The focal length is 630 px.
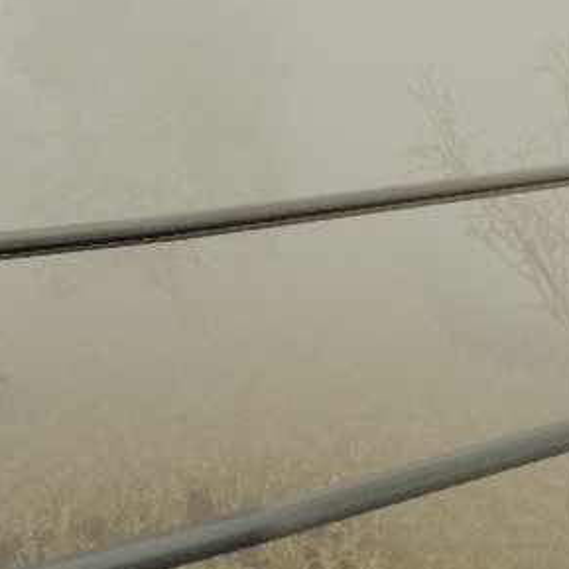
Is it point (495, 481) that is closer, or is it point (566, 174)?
point (566, 174)

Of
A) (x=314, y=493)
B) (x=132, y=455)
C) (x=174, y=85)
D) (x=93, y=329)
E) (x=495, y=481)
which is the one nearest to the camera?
(x=314, y=493)

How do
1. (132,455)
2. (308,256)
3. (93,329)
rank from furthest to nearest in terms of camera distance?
(308,256) → (93,329) → (132,455)

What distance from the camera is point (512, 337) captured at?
26.6 m

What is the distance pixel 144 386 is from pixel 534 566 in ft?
50.8

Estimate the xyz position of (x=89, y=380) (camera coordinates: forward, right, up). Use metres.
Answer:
(26.18, -7.78, -3.70)

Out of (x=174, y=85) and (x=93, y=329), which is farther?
(x=93, y=329)

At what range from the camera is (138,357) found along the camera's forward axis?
93.2ft

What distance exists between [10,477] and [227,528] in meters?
21.8

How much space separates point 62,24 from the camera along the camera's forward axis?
26.2 metres

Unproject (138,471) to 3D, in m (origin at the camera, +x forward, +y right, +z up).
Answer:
(19.92, -4.34, -5.47)

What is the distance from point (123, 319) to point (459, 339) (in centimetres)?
1658

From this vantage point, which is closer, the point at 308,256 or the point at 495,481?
the point at 495,481

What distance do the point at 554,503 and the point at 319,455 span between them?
22.9ft

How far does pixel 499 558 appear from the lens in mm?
15244

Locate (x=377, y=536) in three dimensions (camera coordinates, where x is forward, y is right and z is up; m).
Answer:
(16.37, 2.30, -6.06)

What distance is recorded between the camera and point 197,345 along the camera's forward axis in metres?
28.9
